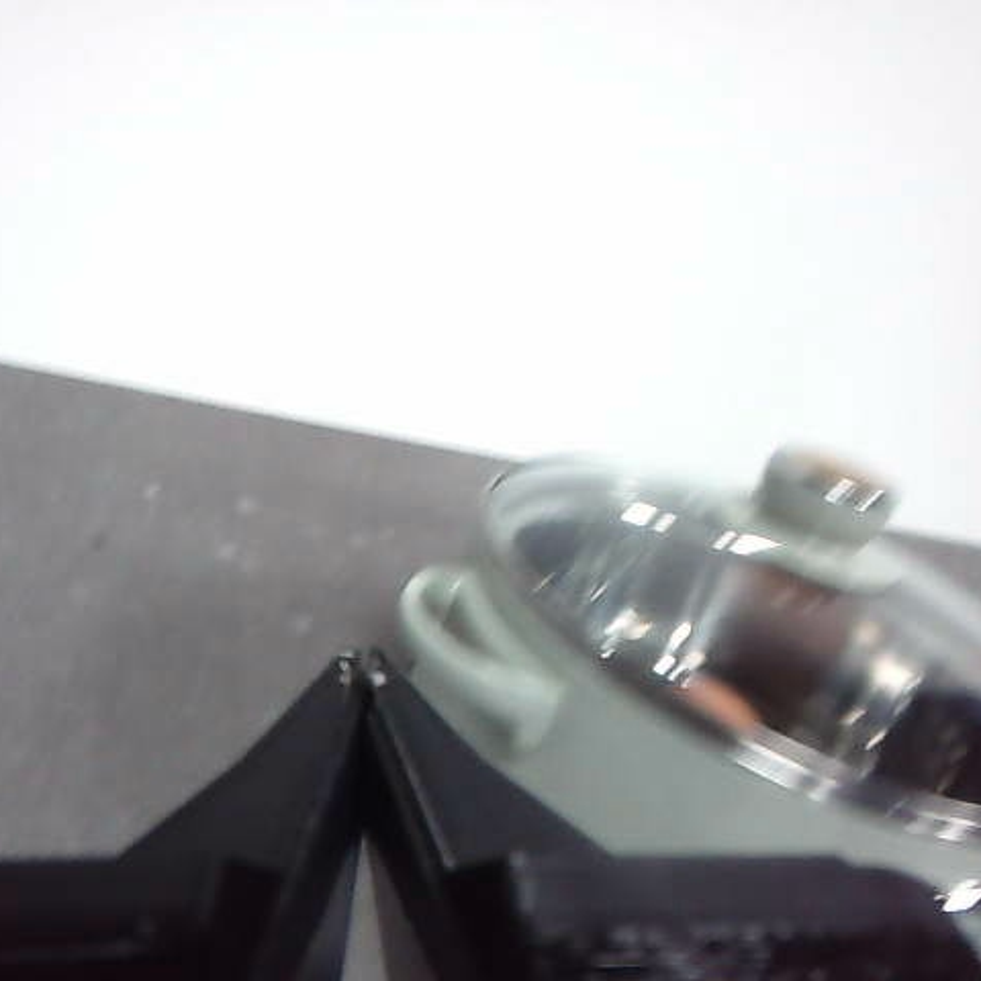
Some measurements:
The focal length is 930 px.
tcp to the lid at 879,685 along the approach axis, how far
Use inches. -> Approx. 9.7 in.
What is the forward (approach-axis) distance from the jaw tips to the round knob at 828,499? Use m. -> Close to 0.193 m.
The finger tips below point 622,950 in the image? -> No.
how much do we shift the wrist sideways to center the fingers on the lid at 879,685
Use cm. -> 23.2 cm to the right.
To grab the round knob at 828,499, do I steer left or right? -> Right for the round knob at 828,499.
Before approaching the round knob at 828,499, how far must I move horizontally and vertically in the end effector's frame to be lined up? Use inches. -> The gripper should go 6.5 in to the right and 1.8 in down.
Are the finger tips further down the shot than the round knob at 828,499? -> Yes.
